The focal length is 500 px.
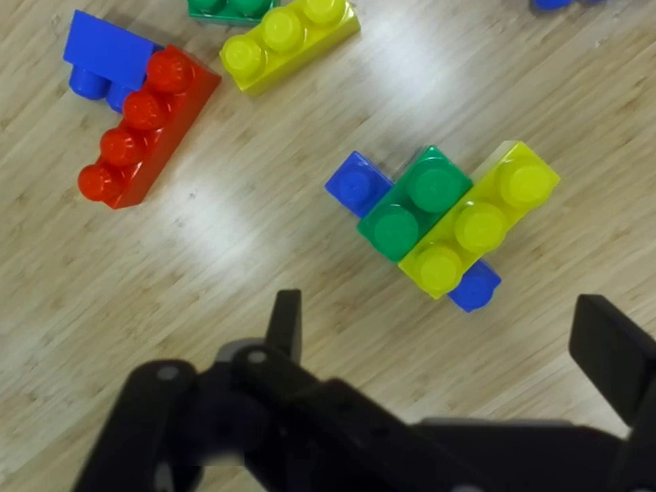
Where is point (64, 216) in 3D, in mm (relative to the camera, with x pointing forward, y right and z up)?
(438, -224, 25)

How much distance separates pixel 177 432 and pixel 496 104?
0.338m

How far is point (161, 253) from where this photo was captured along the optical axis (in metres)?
0.429

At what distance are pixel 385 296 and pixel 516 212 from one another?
163 mm

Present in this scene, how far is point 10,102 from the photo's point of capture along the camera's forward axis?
1.399 ft

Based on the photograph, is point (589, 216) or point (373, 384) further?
point (373, 384)

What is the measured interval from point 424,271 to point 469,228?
0.032m

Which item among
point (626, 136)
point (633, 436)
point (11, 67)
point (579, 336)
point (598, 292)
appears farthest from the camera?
point (11, 67)

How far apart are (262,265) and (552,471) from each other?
34.7 cm

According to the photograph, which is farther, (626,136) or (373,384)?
(373,384)

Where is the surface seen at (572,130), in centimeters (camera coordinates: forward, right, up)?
(36.1, 17.9, 8.4)

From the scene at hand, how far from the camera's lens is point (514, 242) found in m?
0.383

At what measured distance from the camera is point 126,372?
1.494ft

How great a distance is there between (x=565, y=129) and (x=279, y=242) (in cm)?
23.4

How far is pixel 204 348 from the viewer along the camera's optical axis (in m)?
0.439

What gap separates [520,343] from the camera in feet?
1.306

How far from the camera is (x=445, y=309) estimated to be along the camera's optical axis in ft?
1.316

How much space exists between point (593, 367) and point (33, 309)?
0.464 meters

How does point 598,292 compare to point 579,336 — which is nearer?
point 579,336

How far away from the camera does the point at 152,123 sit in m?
0.353

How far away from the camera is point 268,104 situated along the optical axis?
0.391m

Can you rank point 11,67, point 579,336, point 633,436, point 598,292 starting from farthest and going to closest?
point 11,67
point 598,292
point 579,336
point 633,436

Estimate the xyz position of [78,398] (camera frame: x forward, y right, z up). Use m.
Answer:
(0.468, -0.228, -0.140)
